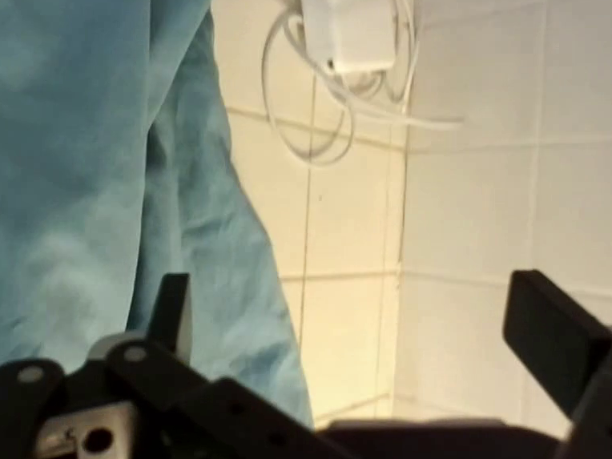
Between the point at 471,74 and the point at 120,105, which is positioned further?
the point at 471,74

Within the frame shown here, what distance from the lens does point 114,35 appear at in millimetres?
239

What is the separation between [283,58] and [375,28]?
69mm

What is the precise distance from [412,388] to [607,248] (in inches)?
7.88

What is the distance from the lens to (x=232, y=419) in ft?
0.29

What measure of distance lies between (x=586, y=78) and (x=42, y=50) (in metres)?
0.40

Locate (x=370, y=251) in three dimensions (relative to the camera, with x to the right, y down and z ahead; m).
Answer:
(0.054, 0.018, 0.516)

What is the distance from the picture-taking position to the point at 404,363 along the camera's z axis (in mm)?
550

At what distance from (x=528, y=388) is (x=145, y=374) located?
0.44m

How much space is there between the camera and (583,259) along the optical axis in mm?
463

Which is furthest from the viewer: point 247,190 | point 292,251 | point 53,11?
point 292,251

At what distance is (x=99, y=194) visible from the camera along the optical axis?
0.24 meters

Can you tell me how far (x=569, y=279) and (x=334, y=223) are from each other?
7.11 inches

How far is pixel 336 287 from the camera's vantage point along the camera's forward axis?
1.566 ft

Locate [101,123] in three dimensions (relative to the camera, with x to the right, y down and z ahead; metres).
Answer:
(-0.086, -0.044, 0.238)

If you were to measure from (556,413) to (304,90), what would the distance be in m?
0.31

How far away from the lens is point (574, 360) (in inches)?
5.40

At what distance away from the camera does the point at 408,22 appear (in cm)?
52.7

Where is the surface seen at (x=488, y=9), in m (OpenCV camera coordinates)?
(0.152, -0.186, 0.512)

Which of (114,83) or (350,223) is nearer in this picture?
(114,83)

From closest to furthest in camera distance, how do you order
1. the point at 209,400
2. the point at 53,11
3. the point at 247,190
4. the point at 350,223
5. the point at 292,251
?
the point at 209,400 → the point at 53,11 → the point at 247,190 → the point at 292,251 → the point at 350,223

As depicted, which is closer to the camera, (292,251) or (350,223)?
(292,251)

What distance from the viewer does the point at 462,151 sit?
520mm
